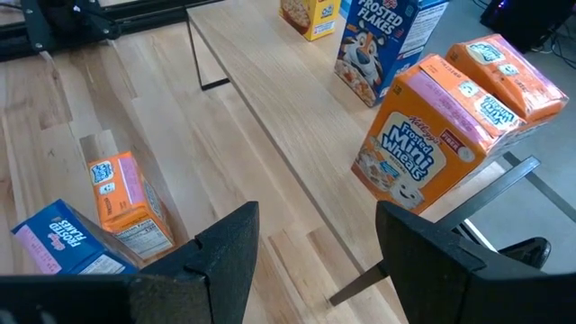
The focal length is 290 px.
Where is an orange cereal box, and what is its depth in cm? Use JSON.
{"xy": [484, 58], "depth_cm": 19.5}
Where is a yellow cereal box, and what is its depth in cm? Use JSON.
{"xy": [310, 14], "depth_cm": 35.4}
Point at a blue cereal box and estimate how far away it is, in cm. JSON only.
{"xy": [391, 25], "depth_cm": 25.8}
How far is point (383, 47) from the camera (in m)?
0.275
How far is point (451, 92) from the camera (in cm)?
16.6
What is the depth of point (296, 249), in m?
0.384
